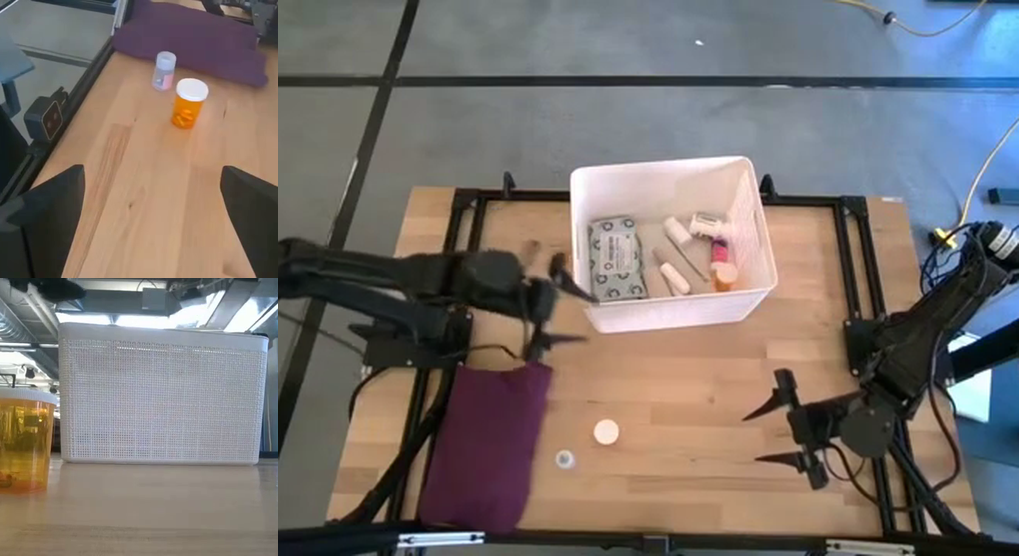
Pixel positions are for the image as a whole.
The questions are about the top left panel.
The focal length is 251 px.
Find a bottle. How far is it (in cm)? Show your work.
Pixel: (188, 102)
Edges: (186, 129), (193, 78)
Apparent size = √((193 - 186)² + (129 - 78)²) = 51 px
True size ≈ 7.7 cm
Depth = focal length × true size / apparent size = 251 × 7.7 / 51 = 37.9 cm
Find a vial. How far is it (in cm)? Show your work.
Pixel: (164, 71)
Edges: (160, 91), (167, 51)
Apparent size = √((167 - 160)² + (91 - 51)²) = 41 px
True size ≈ 6.7 cm
Depth = focal length × true size / apparent size = 251 × 6.7 / 41 = 41.0 cm
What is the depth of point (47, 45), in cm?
215.6
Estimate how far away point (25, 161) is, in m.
0.33
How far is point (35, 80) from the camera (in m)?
1.83
